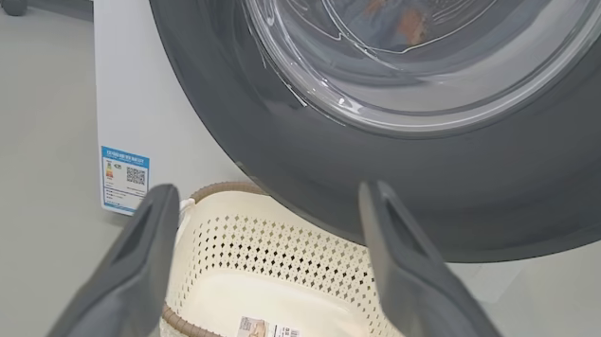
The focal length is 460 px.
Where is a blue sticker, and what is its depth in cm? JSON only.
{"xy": [123, 167], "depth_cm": 56.8}
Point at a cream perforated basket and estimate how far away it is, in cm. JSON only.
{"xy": [263, 268], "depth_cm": 58.5}
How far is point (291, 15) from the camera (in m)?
0.451
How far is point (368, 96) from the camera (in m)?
0.445
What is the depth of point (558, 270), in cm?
71.9
